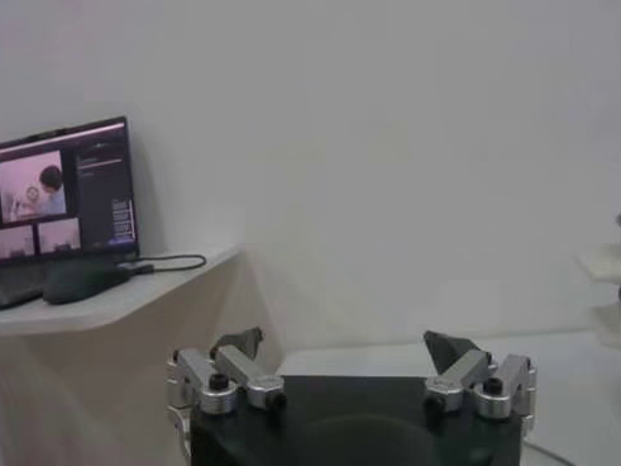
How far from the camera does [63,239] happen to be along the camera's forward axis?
2.687 feet

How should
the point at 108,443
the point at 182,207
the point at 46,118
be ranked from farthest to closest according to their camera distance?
the point at 108,443 → the point at 46,118 → the point at 182,207

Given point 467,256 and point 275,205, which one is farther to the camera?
point 275,205

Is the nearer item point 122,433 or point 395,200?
point 395,200

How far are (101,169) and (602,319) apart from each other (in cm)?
80.8

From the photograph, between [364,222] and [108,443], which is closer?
[364,222]

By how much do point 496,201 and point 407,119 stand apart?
0.618 ft

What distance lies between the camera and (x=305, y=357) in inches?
28.26

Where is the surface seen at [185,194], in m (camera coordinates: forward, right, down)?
(0.777, -0.230, -0.071)

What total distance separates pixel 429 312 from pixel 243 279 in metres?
0.335

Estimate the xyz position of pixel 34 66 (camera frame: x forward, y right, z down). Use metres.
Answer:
(0.832, -0.539, -0.325)

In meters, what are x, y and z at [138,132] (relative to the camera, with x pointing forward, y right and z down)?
(0.788, -0.320, -0.187)

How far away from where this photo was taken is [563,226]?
0.610m

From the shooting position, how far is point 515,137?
2.006 ft

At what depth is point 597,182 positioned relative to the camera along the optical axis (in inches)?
23.19

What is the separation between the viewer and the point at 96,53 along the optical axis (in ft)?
2.592

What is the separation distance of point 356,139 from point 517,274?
33.4 cm

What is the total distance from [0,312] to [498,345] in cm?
67.2

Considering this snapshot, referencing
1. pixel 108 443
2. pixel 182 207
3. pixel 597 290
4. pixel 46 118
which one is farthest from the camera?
pixel 108 443

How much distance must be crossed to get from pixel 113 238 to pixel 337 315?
439mm

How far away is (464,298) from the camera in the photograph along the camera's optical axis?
666mm

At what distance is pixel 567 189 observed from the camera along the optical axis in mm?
601

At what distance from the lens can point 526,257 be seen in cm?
63.1
